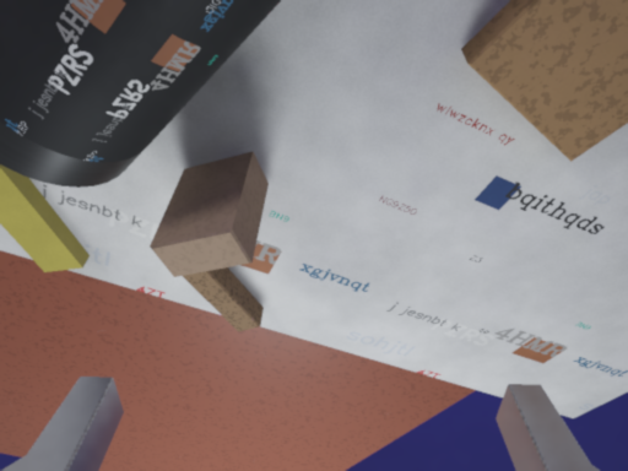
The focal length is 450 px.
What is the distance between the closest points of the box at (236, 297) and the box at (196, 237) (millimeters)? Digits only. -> 31
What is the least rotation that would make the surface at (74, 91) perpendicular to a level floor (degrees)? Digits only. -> 81
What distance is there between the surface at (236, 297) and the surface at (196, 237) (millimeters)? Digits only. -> 92
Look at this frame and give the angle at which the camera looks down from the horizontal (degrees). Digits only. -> 46
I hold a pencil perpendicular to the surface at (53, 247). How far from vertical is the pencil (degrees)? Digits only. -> 0
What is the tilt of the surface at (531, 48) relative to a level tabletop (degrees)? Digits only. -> 0
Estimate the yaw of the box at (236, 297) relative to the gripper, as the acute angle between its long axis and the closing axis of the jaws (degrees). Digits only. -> 63
